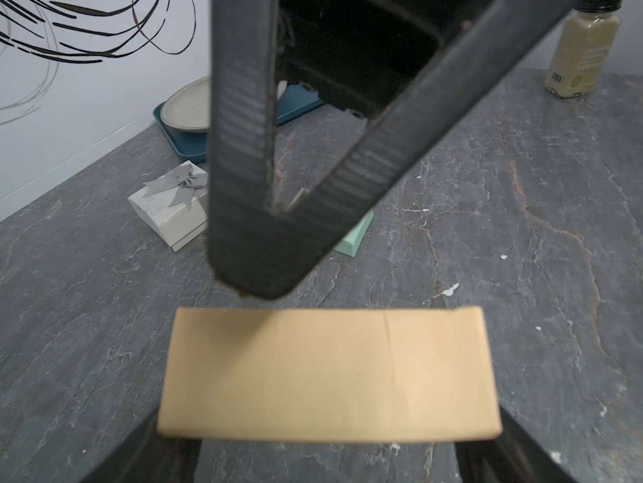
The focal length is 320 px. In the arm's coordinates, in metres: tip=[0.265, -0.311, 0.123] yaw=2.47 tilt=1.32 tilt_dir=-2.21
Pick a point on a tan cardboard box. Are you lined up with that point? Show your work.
Tan cardboard box: at (321, 369)
Where the gripper would land, going straight down: (330, 383)
Gap right in the image ~ 0.001 m
Gap up in the image ~ -0.007 m, after correcting for the viewing angle (in raw pixels, the point is above the landing spot)
Image right, in the arm's axes = (cos(yaw), sin(yaw)) = (cos(2.47), sin(2.47)) = (-0.783, 0.622)
Image up, in the arm's axes = (-sin(yaw), cos(yaw)) = (-0.622, -0.783)
Move = gap right * image right + gap up * image up = 0.001 * (-0.783, 0.622) + (-0.007) * (-0.622, -0.783) = (0.004, 0.006) m
Goal = tip + move = (0.265, -0.311) + (0.004, 0.006) = (0.269, -0.305) m
Distance to move = sqrt(0.004**2 + 0.006**2) = 0.007 m
Lined up (within 0.02 m)? 0.007 < 0.02, so yes
